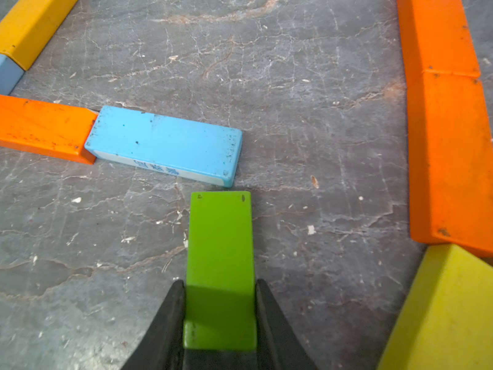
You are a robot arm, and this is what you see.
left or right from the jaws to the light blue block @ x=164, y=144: left
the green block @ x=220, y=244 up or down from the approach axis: up
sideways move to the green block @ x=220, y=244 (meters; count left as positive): +0.001
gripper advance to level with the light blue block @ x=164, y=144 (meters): 0.048
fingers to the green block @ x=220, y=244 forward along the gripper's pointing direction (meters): 0.008
